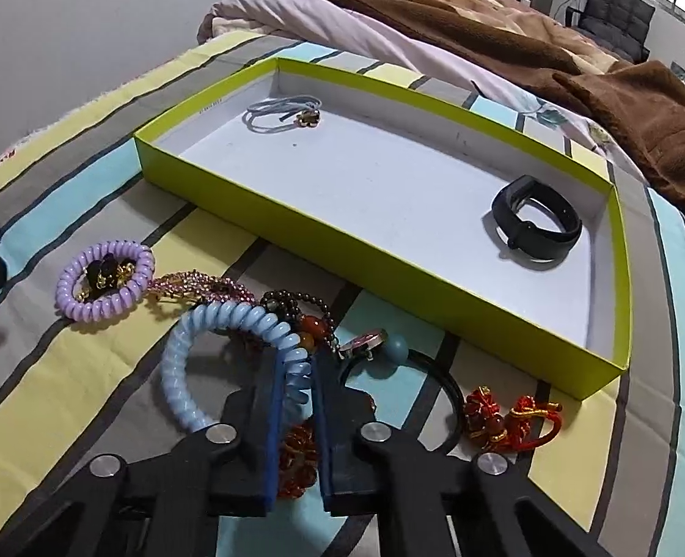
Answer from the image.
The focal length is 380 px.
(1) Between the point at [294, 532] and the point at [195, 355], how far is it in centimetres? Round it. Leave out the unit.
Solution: 8
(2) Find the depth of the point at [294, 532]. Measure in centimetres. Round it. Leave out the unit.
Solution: 11
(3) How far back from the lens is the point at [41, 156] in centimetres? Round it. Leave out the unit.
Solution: 22
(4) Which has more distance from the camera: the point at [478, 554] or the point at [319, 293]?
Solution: point at [319, 293]
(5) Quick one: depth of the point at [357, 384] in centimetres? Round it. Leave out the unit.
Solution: 15
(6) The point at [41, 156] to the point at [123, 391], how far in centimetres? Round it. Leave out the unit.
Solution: 22
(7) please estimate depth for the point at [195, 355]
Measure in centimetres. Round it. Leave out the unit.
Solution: 14
